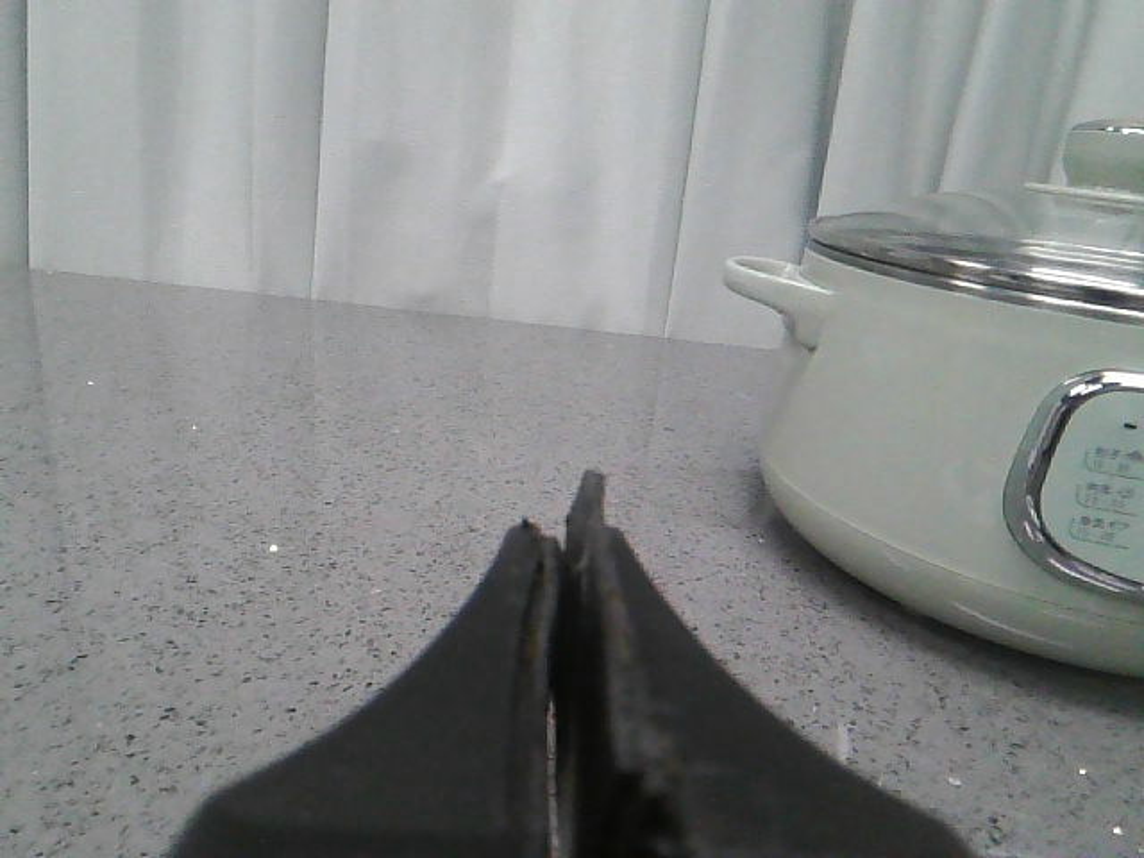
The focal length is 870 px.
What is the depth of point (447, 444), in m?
0.478
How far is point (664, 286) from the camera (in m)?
0.772
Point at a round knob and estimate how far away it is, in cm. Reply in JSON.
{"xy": [1101, 147], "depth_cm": 35.2}
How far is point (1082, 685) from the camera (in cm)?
31.6
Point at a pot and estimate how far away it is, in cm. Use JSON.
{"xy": [951, 447], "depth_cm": 30.6}
